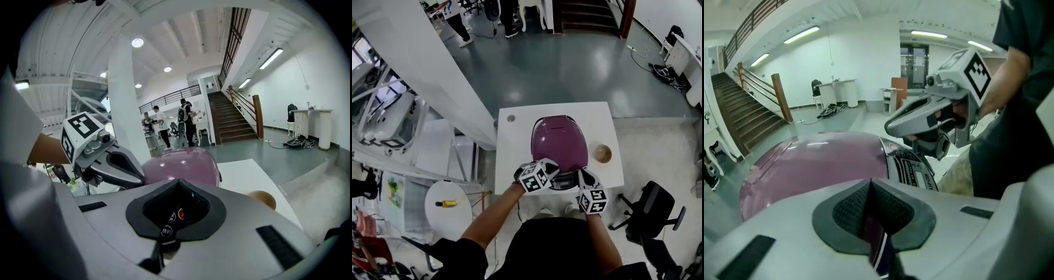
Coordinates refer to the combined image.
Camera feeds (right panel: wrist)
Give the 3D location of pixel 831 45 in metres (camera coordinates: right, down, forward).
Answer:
(-1.301, -2.671, 1.944)

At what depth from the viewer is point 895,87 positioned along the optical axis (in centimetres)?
263.0

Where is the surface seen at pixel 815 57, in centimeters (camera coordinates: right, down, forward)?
(-187.0, -248.1, 210.6)

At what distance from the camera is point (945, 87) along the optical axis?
0.443ft

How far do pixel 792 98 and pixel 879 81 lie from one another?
3.349 meters

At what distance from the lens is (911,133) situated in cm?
15.3

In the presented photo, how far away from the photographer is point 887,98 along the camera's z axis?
2.568 meters

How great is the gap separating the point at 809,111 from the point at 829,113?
1.151 meters

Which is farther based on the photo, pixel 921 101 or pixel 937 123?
pixel 921 101

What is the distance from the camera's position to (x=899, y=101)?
108.33 inches

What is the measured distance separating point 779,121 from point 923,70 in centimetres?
624.8

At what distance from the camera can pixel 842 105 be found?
2706 mm

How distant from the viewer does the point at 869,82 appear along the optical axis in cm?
263.2

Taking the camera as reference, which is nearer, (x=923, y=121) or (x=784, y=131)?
(x=923, y=121)

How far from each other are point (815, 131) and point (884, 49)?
2.691 metres

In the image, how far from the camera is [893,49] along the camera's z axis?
82.76 inches

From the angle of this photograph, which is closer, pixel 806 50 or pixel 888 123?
pixel 888 123
